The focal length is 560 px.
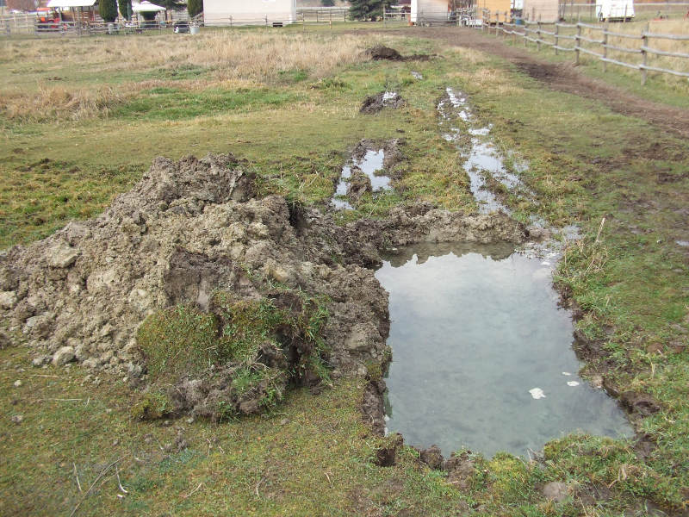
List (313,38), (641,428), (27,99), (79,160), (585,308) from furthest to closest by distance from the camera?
(313,38) > (27,99) > (79,160) > (585,308) > (641,428)

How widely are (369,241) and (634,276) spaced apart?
348cm

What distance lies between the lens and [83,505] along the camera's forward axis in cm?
381

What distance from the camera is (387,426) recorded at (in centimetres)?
501

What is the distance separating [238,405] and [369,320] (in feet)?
5.95

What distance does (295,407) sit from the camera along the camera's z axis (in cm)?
479

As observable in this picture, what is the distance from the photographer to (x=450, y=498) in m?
3.92

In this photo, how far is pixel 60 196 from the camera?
10188 mm

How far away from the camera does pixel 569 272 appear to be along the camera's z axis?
7188 mm

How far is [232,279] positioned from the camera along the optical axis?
5.33m

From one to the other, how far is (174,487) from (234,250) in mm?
2499

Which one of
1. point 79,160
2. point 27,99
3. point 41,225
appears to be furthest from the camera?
point 27,99

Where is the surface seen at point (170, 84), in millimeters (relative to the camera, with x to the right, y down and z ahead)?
(-6346, -6377, 20656)

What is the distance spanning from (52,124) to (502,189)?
502 inches

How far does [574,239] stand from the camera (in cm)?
811

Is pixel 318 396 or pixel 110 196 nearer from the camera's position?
pixel 318 396

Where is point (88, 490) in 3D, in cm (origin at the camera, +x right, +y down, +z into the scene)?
(-177, 160, 391)

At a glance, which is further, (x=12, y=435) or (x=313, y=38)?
(x=313, y=38)

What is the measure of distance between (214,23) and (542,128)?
39.6 m

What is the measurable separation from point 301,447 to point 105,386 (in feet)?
6.43

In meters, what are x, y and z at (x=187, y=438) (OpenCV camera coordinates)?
(-1.23, 1.40, 4.41)

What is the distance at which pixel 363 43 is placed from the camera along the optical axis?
1192 inches

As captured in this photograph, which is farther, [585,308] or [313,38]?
[313,38]
